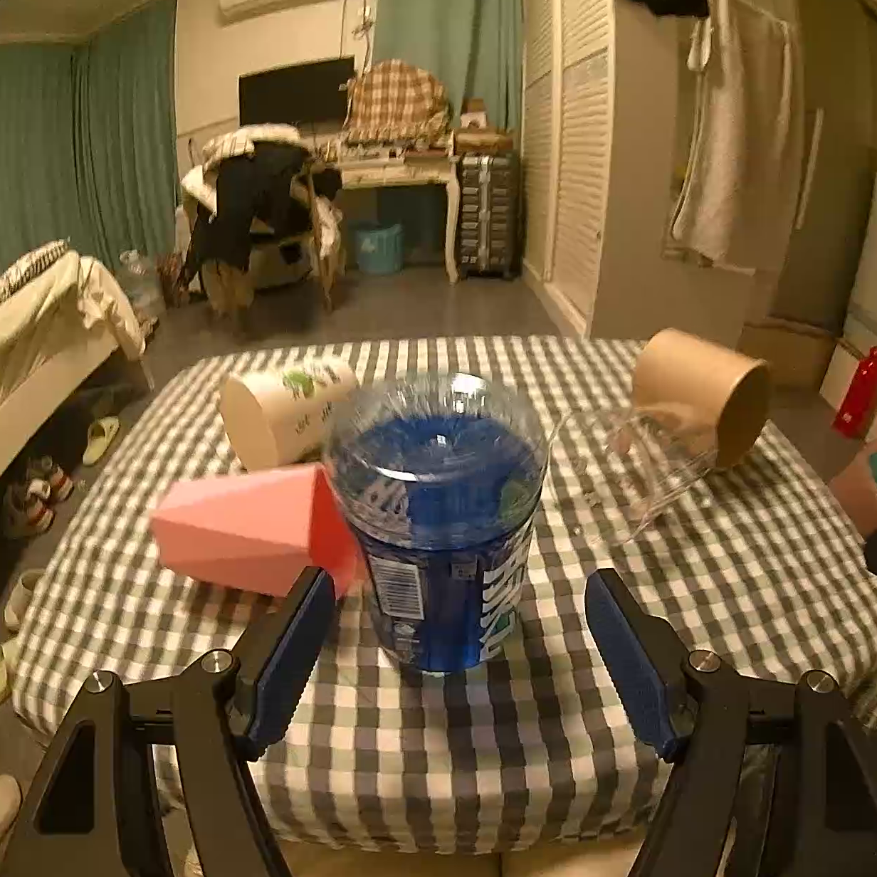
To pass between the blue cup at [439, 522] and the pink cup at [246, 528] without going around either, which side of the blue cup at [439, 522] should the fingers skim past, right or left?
Left.
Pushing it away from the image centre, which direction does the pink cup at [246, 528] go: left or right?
Left.
